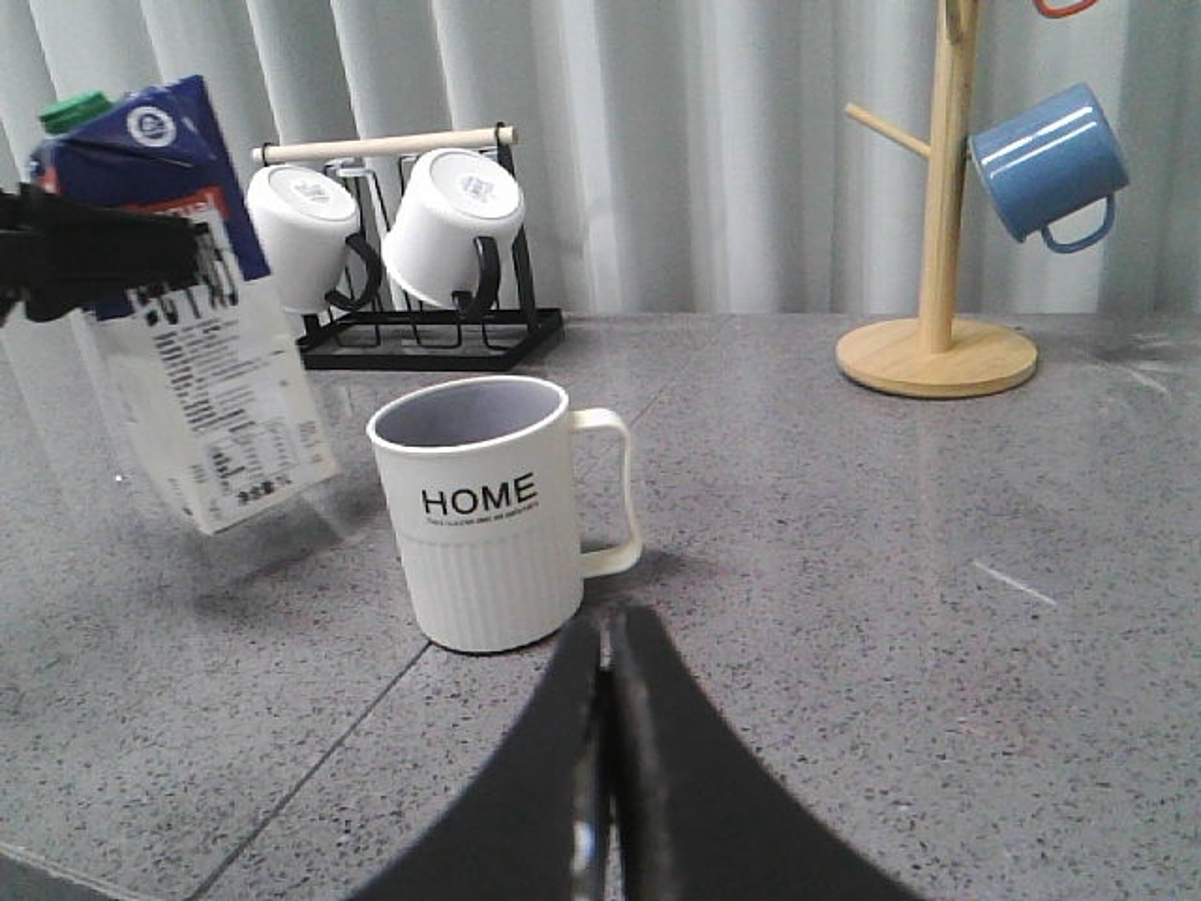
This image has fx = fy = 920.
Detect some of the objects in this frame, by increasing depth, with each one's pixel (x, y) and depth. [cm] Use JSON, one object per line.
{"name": "white mug", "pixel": [475, 472], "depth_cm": 35.1}
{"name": "blue mug", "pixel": [1063, 154], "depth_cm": 53.9}
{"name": "wooden mug tree", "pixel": [937, 353], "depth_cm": 62.7}
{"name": "white mug", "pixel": [458, 213], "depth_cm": 65.4}
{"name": "white mug", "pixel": [304, 220], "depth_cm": 70.6}
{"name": "black dish rack", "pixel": [406, 333], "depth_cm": 83.5}

